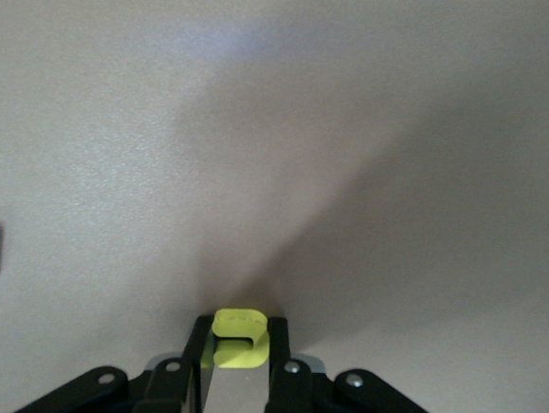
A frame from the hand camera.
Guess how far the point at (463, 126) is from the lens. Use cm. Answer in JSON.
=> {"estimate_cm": 14.0}
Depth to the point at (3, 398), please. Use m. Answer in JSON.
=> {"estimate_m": 0.165}
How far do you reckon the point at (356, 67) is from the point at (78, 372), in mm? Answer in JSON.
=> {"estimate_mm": 175}
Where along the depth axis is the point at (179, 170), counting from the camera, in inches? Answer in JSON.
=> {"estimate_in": 5.6}
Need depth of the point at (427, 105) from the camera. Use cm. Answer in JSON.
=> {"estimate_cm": 13.8}
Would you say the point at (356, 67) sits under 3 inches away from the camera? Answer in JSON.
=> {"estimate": false}
